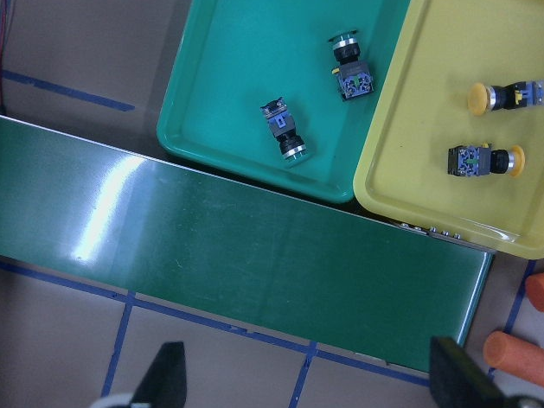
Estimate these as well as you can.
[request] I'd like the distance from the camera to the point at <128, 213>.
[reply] 43.9 centimetres or so.
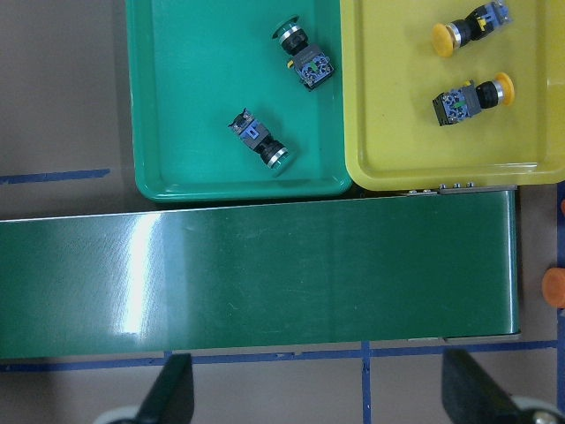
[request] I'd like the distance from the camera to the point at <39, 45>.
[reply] 49.2 centimetres or so.
